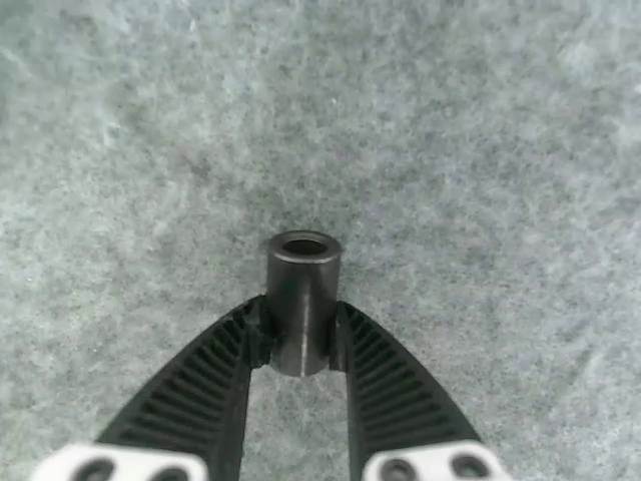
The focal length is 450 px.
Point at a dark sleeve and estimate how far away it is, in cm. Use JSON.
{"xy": [300, 291], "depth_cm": 11.4}
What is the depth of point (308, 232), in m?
0.129
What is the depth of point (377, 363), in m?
0.103
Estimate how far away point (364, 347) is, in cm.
11.0
